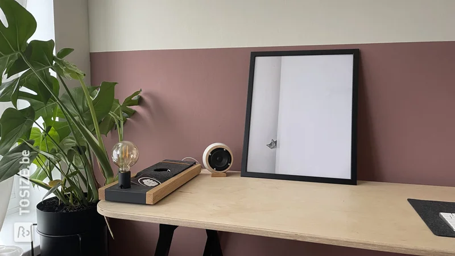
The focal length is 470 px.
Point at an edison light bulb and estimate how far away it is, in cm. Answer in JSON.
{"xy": [124, 161], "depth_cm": 163.0}
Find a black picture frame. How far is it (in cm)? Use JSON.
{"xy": [353, 118], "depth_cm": 186.8}
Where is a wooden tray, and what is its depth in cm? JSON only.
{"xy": [162, 186], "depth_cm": 164.5}
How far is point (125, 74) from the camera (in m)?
2.216
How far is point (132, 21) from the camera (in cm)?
218.3
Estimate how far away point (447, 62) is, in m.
1.840
